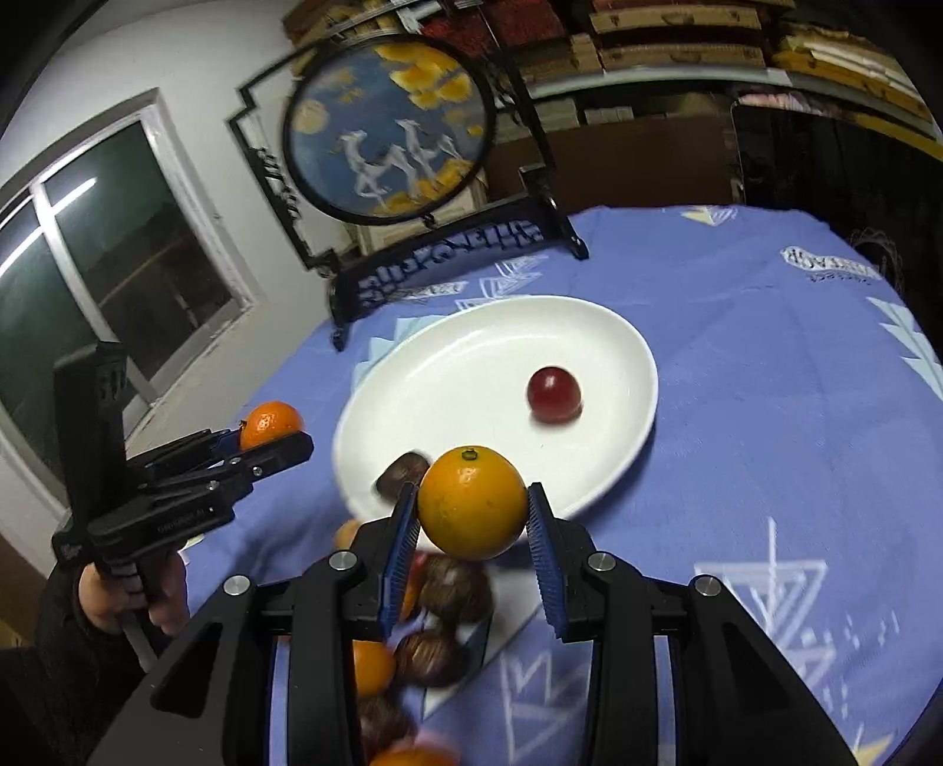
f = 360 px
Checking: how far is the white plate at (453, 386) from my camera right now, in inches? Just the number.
13.2

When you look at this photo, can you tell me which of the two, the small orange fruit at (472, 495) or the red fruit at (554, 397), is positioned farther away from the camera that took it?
red fruit

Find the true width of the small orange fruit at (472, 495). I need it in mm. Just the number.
36

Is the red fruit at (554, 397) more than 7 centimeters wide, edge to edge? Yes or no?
no

